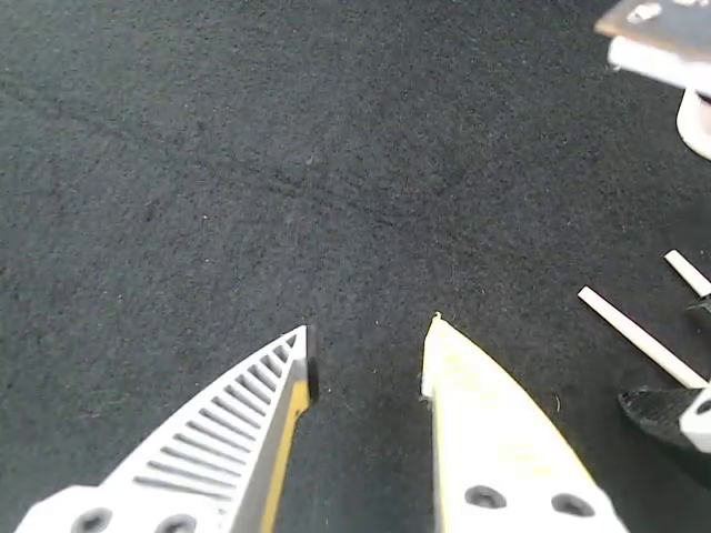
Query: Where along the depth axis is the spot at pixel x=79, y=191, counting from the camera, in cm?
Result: It's roughly 21.0 cm from the lens.
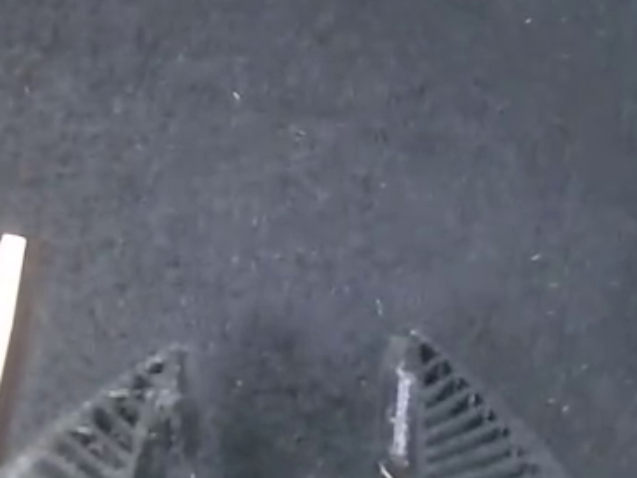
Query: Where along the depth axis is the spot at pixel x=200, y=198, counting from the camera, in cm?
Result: It's roughly 14.3 cm from the lens.
